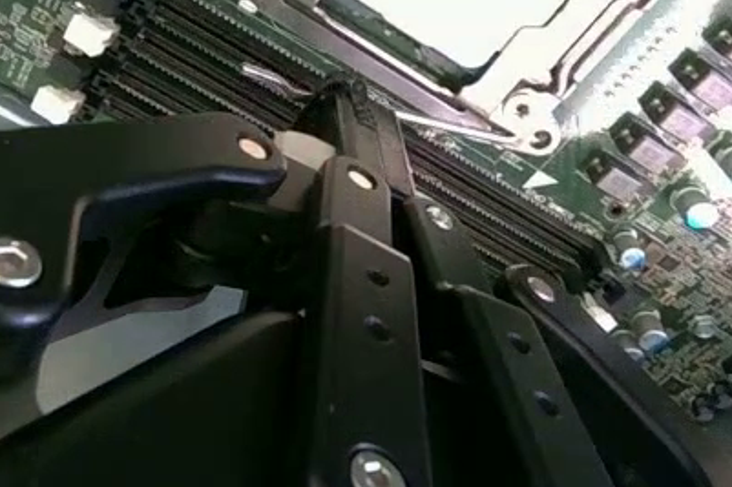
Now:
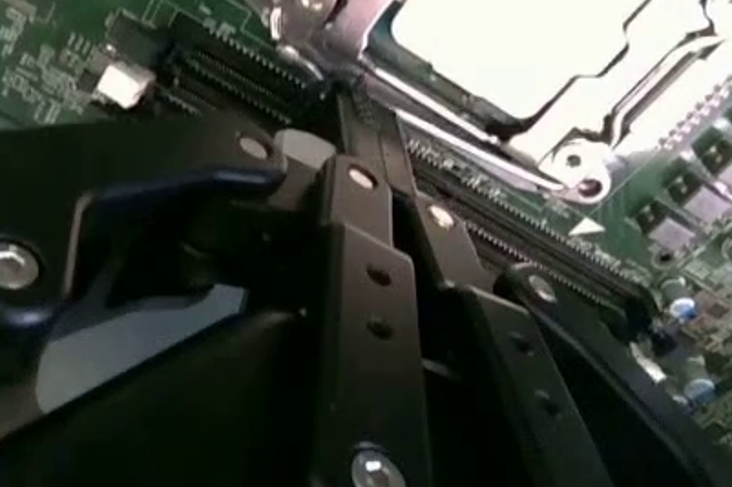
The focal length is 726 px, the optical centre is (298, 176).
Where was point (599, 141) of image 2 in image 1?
[546, 92]
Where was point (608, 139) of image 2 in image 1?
[555, 90]
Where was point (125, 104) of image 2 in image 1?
[91, 54]
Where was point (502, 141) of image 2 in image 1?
[454, 93]
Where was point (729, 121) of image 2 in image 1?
[669, 71]
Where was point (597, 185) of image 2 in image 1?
[548, 136]
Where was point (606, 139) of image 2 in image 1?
[553, 90]
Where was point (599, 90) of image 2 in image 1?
[544, 41]
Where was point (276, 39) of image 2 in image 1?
out of view
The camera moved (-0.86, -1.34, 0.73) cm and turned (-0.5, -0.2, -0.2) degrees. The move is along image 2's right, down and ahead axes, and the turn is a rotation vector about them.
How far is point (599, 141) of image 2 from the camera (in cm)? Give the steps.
In image 1: (546, 92)
Lens distortion: small
With the camera's turn undone = (546, 92) rotated by (0.5, 0.2, 0.2) degrees = (549, 86)
Disparity in y = 86 - 141 = -55 px
Pixels from centre = 86 - 176 = -90 px
Depth = (focal length · move down - pixels from centre · move ahead) / disparity = (726 · (-1.34) - (-90) · 0.73) / (-55) = (-972.84 - (-65.7)) / (-55) = -907.14 / (-55) = 16.5 cm
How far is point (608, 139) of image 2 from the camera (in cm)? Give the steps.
In image 1: (555, 90)
Lens distortion: small
With the camera's turn undone = (555, 90) rotated by (0.5, 0.2, 0.2) degrees = (558, 84)
Disparity in y = 84 - 139 = -55 px
Pixels from centre = 84 - 176 = -92 px
Depth = (focal length · move down - pixels from centre · move ahead) / disparity = (726 · (-1.34) - (-92) · 0.73) / (-55) = (-972.84 - (-67.16)) / (-55) = -905.68 / (-55) = 16.5 cm
